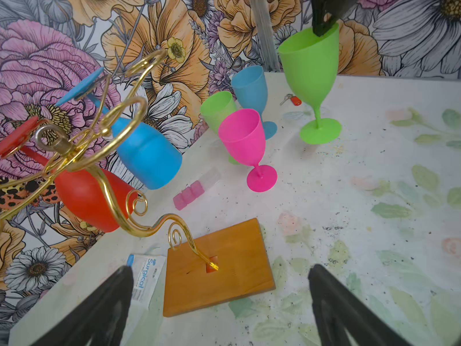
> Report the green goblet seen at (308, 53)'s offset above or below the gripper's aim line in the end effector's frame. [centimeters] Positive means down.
-9.9
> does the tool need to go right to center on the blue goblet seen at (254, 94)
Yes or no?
Yes
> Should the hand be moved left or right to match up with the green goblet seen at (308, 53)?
right
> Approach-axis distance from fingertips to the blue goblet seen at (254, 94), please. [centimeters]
41.6
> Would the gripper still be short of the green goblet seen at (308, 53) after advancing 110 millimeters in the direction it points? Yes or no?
Yes
